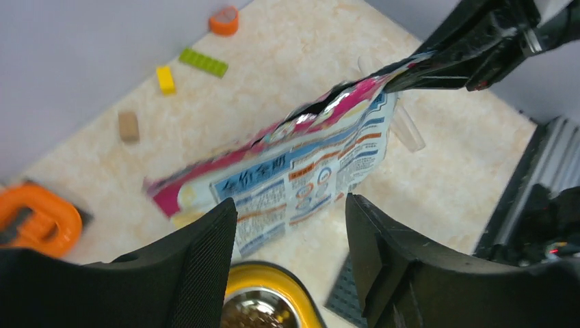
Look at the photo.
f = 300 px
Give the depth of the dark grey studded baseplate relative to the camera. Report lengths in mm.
It's 486 mm away.
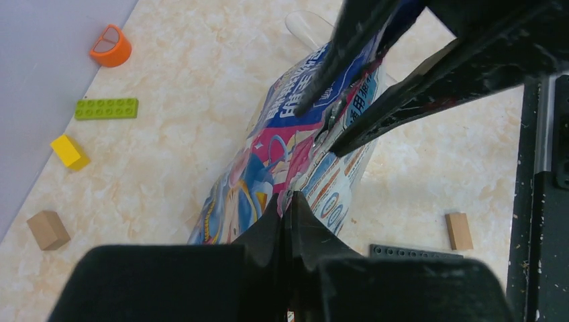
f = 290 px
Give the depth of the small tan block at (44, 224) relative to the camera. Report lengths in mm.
It's 397 mm away.
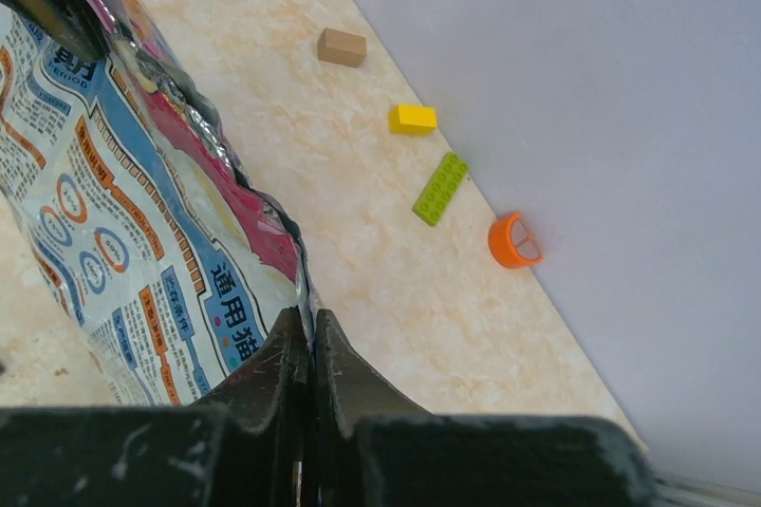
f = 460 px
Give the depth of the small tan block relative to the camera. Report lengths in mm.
It's 508 mm away.
